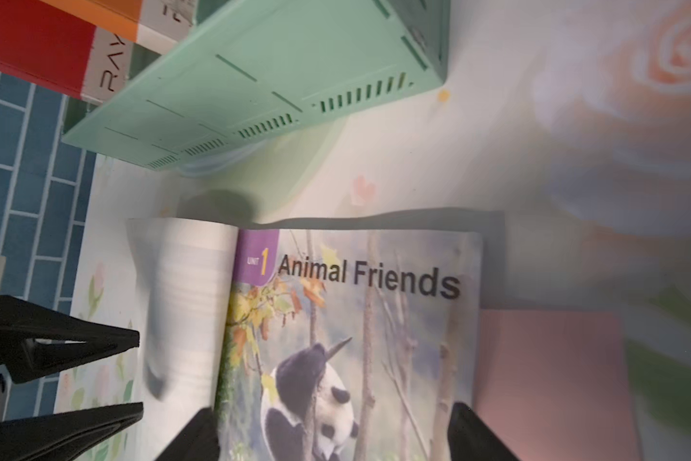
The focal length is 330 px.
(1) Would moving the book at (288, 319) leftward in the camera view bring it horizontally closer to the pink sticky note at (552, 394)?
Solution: no
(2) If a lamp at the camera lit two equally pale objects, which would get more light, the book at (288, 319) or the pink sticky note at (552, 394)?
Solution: the pink sticky note
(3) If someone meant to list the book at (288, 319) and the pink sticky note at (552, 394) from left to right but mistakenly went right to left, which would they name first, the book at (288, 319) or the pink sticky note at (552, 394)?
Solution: the pink sticky note
